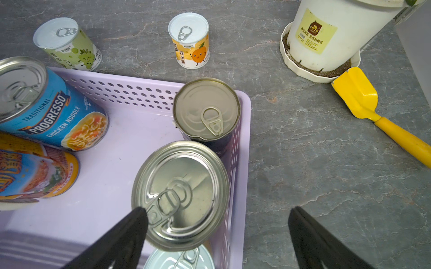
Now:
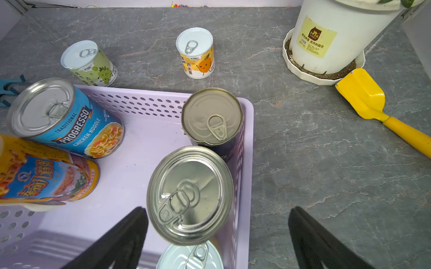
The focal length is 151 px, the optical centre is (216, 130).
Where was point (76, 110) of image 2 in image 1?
[50, 96]
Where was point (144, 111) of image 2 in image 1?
[131, 101]
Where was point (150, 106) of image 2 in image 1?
[138, 95]
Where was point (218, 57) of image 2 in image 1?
[213, 48]
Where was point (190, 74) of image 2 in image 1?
[183, 63]
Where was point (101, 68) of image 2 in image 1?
[82, 51]
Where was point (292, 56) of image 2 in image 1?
[290, 51]
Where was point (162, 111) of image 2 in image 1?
[151, 102]
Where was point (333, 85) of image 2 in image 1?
[329, 83]
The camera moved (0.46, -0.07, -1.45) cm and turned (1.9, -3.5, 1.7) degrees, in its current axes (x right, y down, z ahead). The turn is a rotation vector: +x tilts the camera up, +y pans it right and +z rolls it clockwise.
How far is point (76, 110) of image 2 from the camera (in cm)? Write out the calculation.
In image 1: (50, 96)
Lens distortion: small
Corrected for the turn = (50, 96) rotated by (-1.9, 3.5, -1.7) degrees = (69, 108)
Shift in x = 69 - 76 = -7 px, too small to triangulate
Estimated depth ≈ 20.7 cm
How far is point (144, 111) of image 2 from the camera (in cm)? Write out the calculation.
In image 1: (131, 101)
Lens distortion: small
Corrected for the turn = (131, 101) rotated by (-1.9, 3.5, -1.7) degrees = (142, 109)
Shift in x = 142 - 144 = -2 px, too small to triangulate
Estimated depth ≈ 28.8 cm
